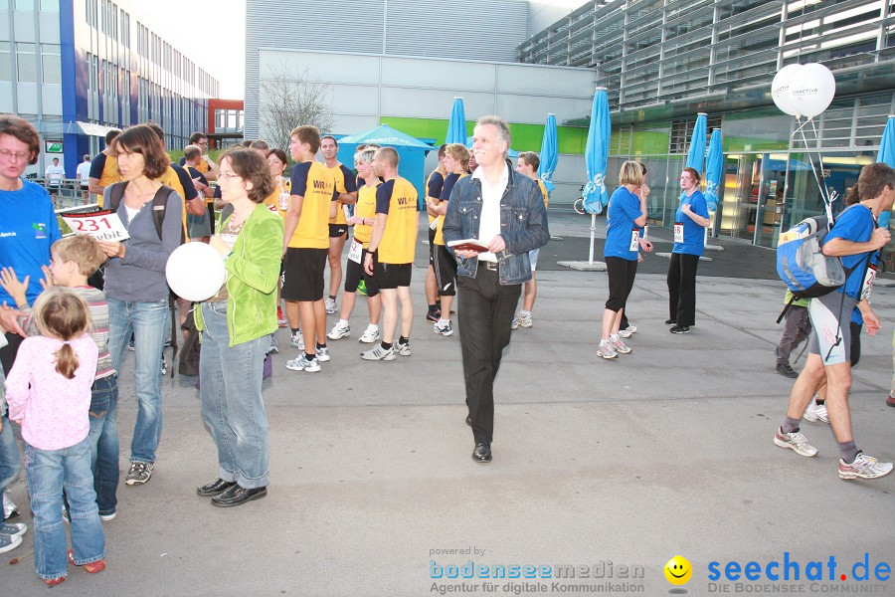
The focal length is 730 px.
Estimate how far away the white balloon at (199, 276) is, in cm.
339.5
